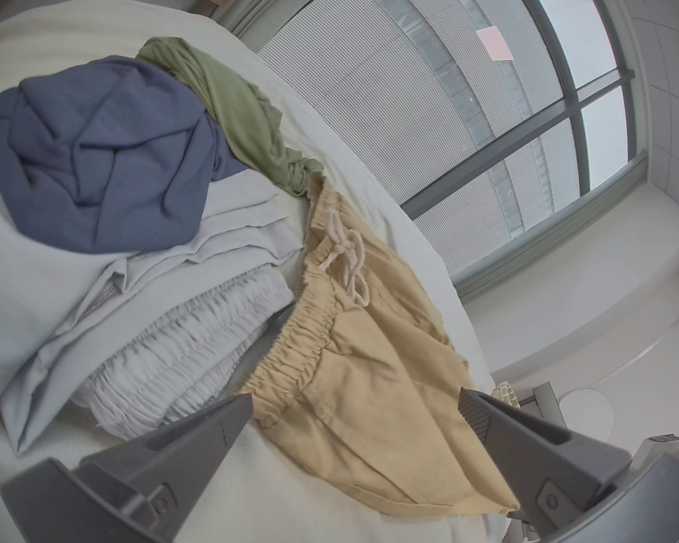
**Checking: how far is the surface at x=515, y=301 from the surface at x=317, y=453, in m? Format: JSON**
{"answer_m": 2.240}

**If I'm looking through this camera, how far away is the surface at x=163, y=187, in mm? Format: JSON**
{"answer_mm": 119}

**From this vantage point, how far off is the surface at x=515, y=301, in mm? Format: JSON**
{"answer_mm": 1655}

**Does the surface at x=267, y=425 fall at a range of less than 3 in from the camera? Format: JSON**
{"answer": false}

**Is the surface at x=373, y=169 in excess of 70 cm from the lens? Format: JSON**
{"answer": true}

